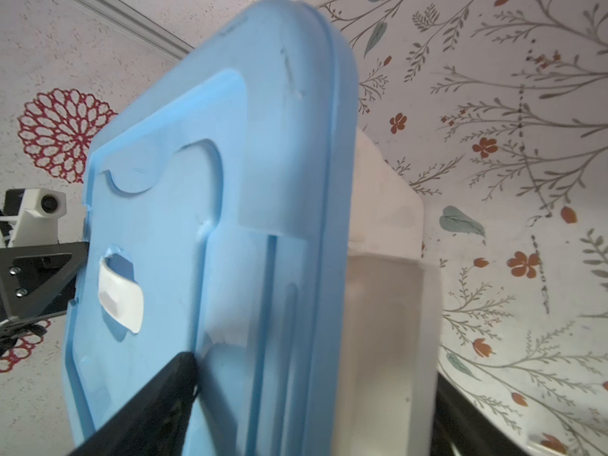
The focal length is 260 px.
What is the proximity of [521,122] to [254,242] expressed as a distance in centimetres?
21.0

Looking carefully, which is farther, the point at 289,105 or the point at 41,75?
the point at 41,75

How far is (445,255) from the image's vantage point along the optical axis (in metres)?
0.20

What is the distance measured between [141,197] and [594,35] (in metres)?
0.29

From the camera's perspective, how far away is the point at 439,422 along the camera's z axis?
73 mm

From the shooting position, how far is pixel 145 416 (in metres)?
0.07

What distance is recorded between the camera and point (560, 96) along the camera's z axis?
16.6cm

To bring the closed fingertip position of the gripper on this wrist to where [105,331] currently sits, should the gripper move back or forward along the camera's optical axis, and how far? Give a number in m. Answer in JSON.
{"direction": "forward", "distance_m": 0.075}

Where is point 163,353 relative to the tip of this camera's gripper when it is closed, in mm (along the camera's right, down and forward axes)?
(-54, -1, 8)

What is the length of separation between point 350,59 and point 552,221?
18.3 cm

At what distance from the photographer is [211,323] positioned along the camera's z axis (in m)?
0.08

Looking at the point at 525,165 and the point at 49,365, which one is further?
the point at 49,365

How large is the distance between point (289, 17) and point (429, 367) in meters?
0.09

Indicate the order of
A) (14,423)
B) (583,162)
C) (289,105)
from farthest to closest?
(14,423) > (583,162) > (289,105)

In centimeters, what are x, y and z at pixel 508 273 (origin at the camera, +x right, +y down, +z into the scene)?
(13.9, 2.9, 17.7)

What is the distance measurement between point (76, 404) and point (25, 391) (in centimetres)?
55.3

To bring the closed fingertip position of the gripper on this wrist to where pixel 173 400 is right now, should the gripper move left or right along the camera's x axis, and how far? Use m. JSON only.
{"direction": "left", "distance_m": 0.037}

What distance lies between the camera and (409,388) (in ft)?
0.21

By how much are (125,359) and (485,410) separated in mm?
230

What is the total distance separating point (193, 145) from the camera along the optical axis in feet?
0.32

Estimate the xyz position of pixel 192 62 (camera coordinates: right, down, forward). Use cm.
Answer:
(-4.4, -6.1, 9.8)

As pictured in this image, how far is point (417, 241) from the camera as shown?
20.3 cm

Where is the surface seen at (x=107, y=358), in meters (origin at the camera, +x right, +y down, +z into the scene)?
(-0.125, 0.077, 0.161)

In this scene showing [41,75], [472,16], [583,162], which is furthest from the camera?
[41,75]

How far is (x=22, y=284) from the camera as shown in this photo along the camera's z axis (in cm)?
22.9

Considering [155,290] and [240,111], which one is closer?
[240,111]

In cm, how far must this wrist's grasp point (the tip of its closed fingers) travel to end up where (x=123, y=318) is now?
10.3
